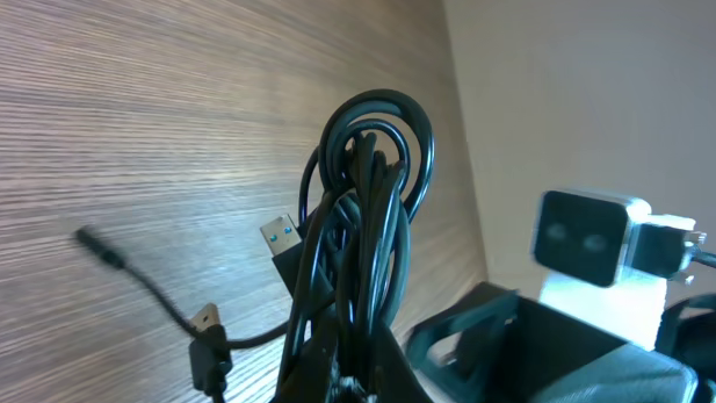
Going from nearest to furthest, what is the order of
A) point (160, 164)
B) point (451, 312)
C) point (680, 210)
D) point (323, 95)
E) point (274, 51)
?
point (451, 312) → point (160, 164) → point (274, 51) → point (323, 95) → point (680, 210)

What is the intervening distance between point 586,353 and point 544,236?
5.8 cm

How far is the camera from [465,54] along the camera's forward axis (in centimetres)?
78.5

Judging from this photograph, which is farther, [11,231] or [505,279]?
[505,279]

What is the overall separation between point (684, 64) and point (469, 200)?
40.8 centimetres

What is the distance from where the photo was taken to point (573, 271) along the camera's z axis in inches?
7.23

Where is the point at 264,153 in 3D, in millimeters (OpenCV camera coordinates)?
(-79, -40, 315)

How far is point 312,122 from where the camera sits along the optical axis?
374 mm

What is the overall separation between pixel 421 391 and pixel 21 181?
8.50 inches

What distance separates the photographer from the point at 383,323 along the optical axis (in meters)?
0.086

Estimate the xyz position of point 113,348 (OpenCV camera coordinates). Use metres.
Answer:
(-0.135, 0.081, 0.204)

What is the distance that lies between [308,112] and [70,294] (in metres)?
0.246

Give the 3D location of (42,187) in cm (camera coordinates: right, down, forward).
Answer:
(-15.9, -0.7, 18.7)

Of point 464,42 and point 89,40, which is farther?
point 464,42

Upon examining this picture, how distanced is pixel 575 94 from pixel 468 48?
22.8 centimetres

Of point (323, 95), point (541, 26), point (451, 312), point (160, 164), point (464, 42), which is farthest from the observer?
point (464, 42)

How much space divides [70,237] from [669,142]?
32.12 inches

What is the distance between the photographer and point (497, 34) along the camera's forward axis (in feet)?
2.457

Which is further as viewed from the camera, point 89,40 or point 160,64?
point 160,64

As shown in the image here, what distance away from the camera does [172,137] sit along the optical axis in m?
0.248

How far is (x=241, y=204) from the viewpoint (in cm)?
29.0

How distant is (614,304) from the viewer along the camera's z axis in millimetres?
173

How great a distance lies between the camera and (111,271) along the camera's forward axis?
208 mm
